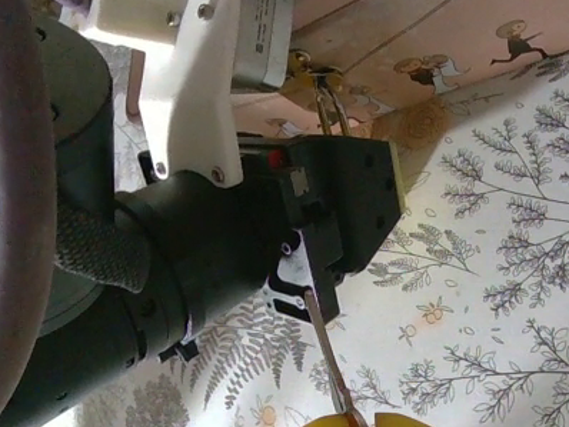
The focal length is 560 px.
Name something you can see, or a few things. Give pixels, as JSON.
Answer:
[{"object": "key", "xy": [338, 373]}]

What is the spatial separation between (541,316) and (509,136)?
83 millimetres

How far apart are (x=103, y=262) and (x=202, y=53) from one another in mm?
90

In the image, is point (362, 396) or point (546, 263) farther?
point (362, 396)

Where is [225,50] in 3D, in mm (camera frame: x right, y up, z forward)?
(-20, 55, 195)

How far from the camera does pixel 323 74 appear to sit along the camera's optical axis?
0.253m

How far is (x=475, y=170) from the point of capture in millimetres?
254

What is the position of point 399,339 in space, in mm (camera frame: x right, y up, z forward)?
(56, -61, 264)

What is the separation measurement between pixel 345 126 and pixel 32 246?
0.197m

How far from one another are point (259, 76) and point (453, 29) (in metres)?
0.087

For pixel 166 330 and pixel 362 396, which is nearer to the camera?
pixel 166 330

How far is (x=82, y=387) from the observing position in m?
0.172

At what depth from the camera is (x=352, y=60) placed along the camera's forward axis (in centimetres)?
24.6

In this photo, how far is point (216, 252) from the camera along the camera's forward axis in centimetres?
19.8

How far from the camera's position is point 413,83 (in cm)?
26.5

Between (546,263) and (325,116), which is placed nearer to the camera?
(546,263)

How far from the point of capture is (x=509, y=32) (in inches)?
9.09

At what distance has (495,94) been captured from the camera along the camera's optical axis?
256mm
